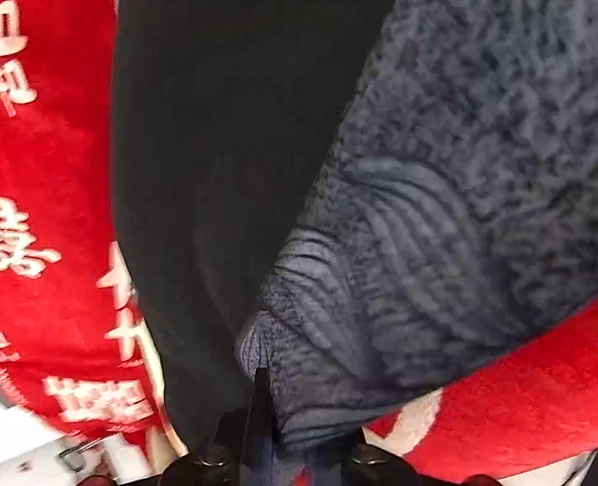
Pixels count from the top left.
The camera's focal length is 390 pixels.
The spot at pixel (82,399) lies at roughly 108.4 cm from the camera.
In the comparison between the spot at pixel (71,364) and the spot at pixel (130,418), the closer to the camera is the spot at pixel (71,364).
Between the spot at pixel (37,24) and the spot at pixel (39,382), the one closer to the camera is the spot at pixel (37,24).
A straight line from the spot at pixel (60,26) to the spot at pixel (130,418) would be 138.2 cm long.
In camera coordinates, the spot at pixel (75,271) has a depth of 61.4 cm.
